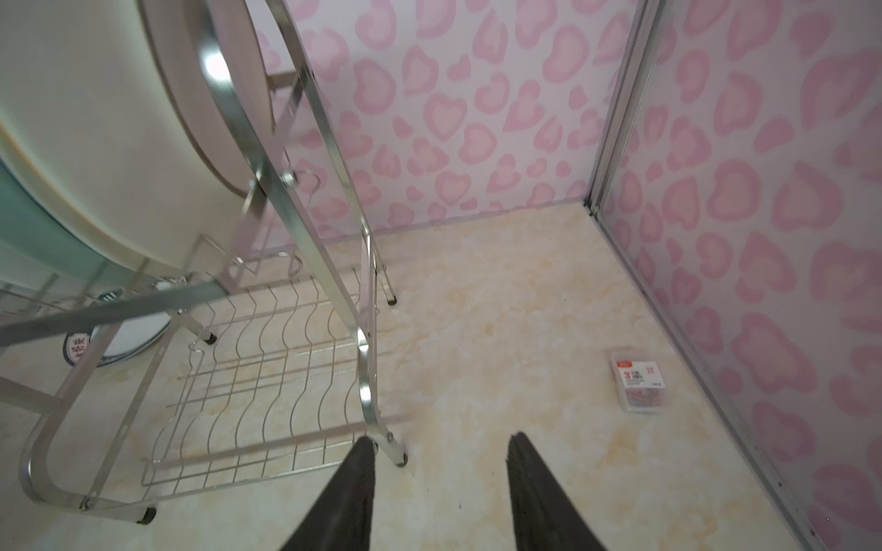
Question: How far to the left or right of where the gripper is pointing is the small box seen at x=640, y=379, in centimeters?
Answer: right: 25.1

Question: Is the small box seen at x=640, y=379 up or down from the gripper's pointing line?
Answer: down

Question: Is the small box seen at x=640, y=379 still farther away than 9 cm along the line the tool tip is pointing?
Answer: Yes.

